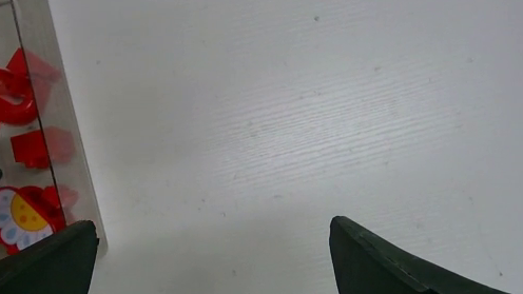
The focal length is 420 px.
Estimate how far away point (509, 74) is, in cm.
30.8
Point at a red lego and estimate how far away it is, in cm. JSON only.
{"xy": [28, 147], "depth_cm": 31.4}
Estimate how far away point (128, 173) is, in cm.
32.7
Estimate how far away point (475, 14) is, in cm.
31.2
